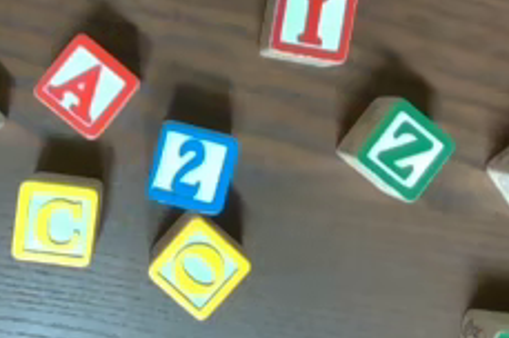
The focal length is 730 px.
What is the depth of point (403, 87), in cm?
30.7
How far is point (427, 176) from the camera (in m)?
0.279
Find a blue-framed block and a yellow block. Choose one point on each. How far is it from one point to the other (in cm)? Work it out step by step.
Blue-framed block: at (176, 194), depth ≈ 27.3 cm
Yellow block: at (201, 267), depth ≈ 27.6 cm
Offset in the image plane ≈ 3.0 cm
Depth offset = 27.6 − 27.3 = 0.3 cm
Distance = √(offset in the image plane² + depth offset²) = √(3.0² + 0.3²) = 3.0 cm
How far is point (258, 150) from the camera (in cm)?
30.5
